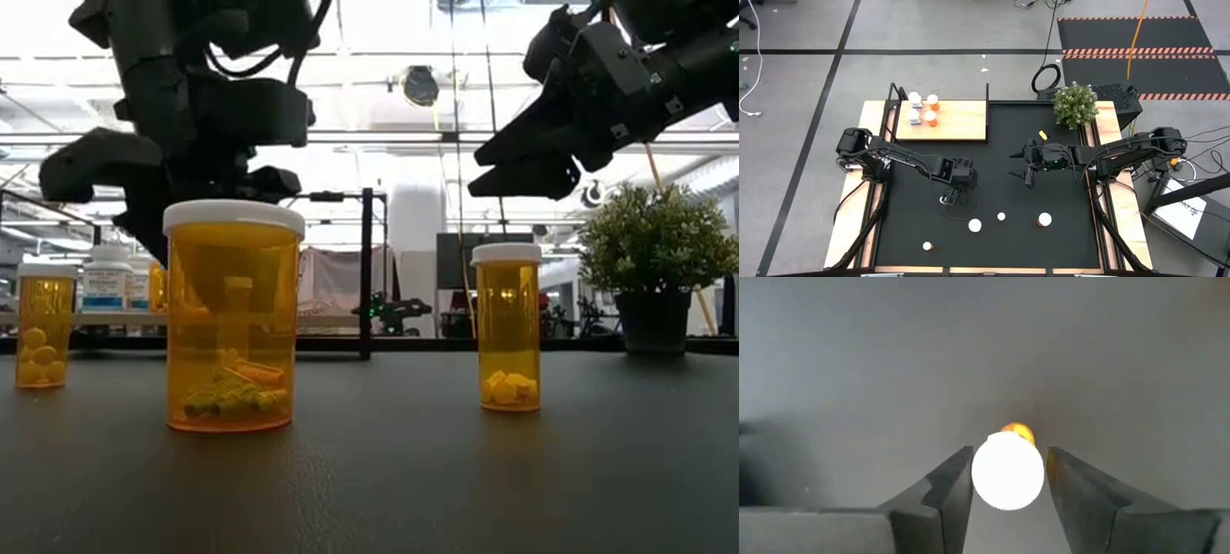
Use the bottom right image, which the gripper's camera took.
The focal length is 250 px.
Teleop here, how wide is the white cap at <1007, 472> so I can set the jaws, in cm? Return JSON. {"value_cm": 2.7}
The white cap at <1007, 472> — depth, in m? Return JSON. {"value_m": 0.094}
